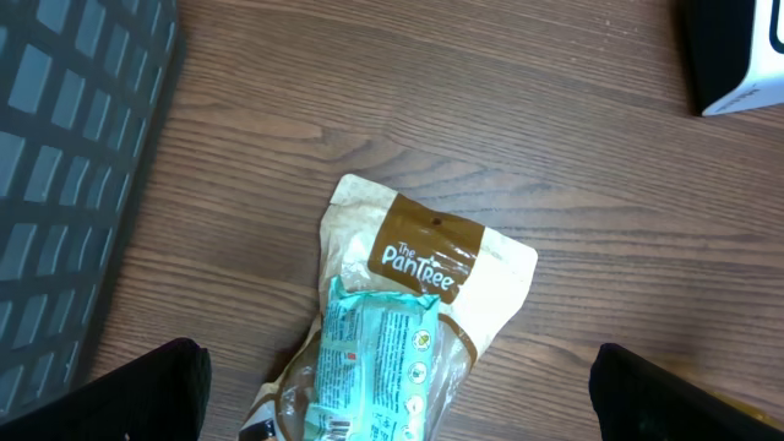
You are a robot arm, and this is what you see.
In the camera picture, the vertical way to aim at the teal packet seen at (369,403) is down.
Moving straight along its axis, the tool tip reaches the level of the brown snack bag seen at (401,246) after 0.17 meters.
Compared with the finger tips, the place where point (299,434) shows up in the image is lower.
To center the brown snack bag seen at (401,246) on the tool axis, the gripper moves 0.01 meters to the right and 0.06 meters down.
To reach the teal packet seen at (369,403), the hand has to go left.
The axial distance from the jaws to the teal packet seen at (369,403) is 0.10 meters.
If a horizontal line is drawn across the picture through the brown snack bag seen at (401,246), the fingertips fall below it.
